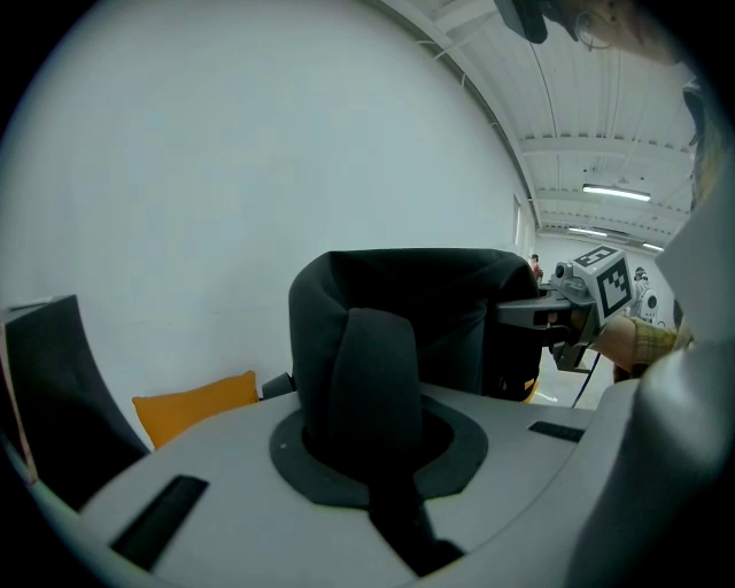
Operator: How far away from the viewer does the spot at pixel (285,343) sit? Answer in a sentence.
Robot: Looking through the camera, the spot at pixel (285,343) is about 52.8 centimeters away.
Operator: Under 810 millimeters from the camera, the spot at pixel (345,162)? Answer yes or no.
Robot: Yes.
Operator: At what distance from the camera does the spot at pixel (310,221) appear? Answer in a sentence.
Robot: Along the camera's viewing axis, the spot at pixel (310,221) is 49.9 centimeters out.
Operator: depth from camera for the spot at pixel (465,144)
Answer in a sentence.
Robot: Seen from the camera, the spot at pixel (465,144) lies at a depth of 92.3 centimeters.
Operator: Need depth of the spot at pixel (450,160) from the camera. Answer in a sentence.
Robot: The camera sees the spot at pixel (450,160) at a depth of 84.8 centimeters.
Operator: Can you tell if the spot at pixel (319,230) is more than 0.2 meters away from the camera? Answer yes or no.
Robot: Yes.
